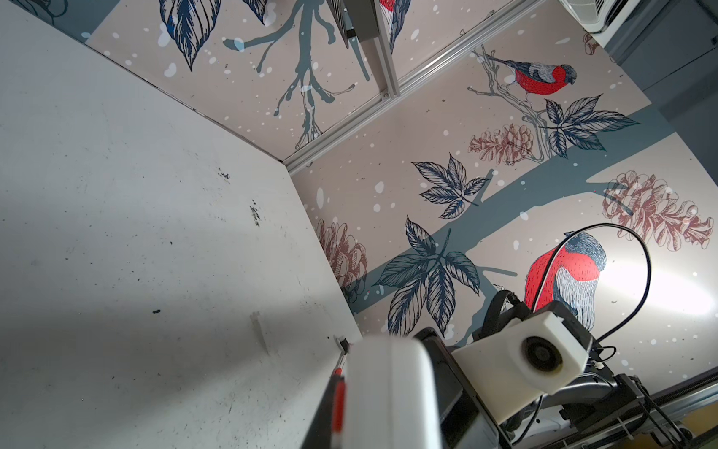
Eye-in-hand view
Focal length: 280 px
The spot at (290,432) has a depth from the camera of 0.395 m.
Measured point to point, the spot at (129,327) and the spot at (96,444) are 0.090 m apart.
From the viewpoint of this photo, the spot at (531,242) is 0.741 m away.
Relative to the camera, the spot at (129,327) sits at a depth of 0.284 m.
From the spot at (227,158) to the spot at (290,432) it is 0.491 m.
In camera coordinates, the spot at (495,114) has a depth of 0.805 m.
